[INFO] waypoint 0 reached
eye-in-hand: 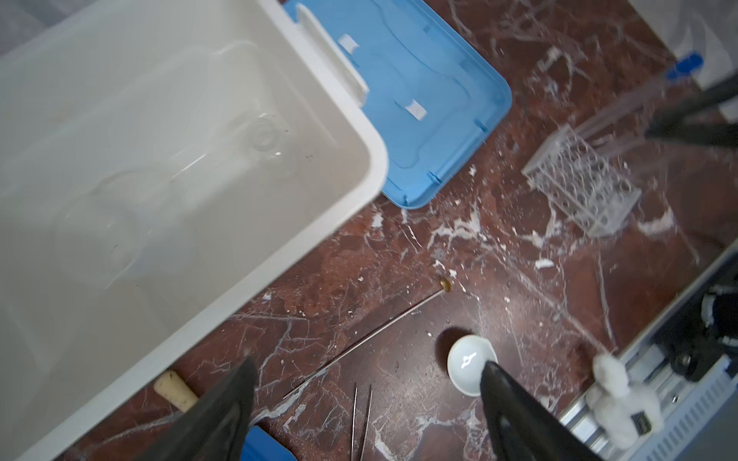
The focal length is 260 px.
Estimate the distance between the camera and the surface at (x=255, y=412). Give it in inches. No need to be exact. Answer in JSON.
{"estimate_in": 13}
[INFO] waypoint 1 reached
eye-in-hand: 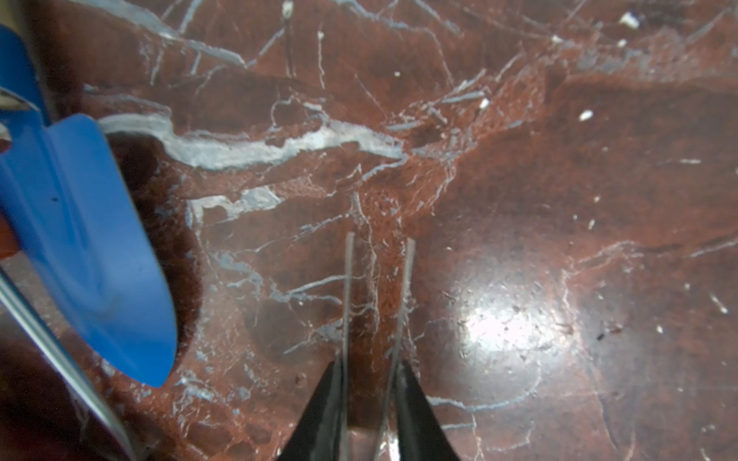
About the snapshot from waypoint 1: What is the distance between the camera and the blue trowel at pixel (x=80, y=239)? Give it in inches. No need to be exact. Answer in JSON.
{"estimate_in": 4}
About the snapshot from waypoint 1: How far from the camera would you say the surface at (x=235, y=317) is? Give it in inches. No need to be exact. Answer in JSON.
{"estimate_in": 4}
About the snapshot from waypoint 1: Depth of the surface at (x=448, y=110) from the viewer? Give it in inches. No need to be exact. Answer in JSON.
{"estimate_in": 3}
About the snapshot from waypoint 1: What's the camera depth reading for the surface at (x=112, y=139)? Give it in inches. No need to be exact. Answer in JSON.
{"estimate_in": 4}
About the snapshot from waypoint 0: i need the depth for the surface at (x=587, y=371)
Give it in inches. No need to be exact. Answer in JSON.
{"estimate_in": 14}
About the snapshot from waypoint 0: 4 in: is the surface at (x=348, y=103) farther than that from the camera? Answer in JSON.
{"estimate": true}
